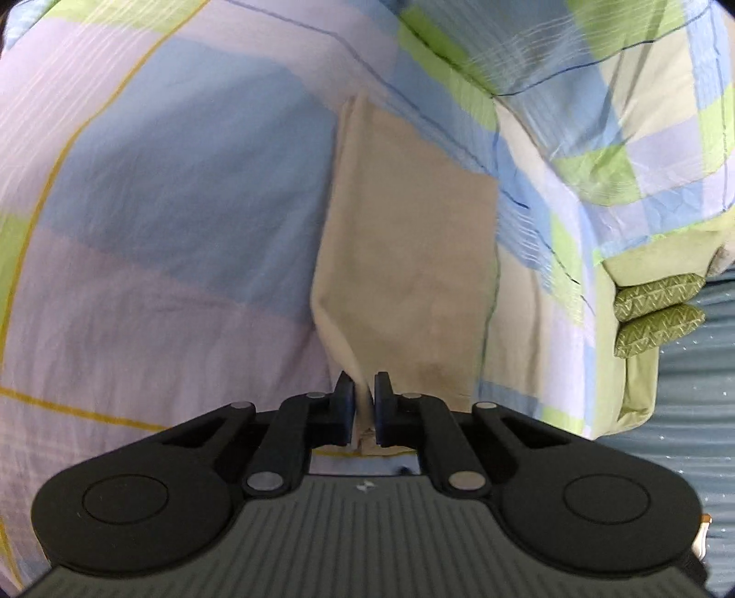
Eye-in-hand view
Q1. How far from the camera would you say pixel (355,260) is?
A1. The camera is 18.9 cm from pixel (355,260).

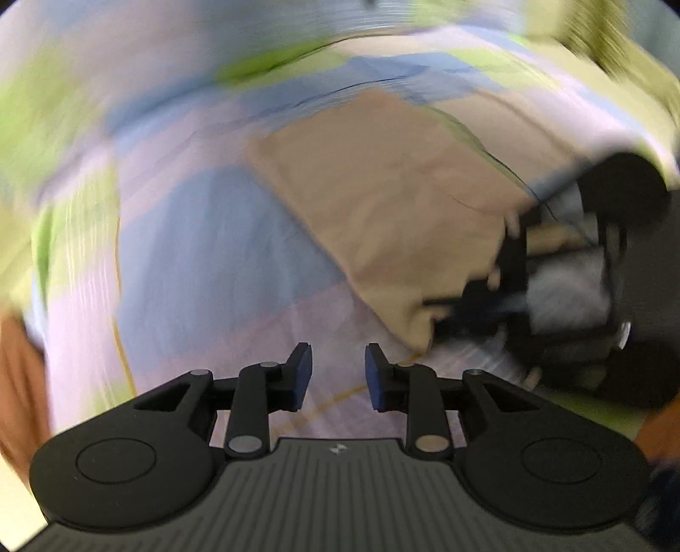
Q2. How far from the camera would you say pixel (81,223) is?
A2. The camera is 23.2 cm from pixel (81,223).

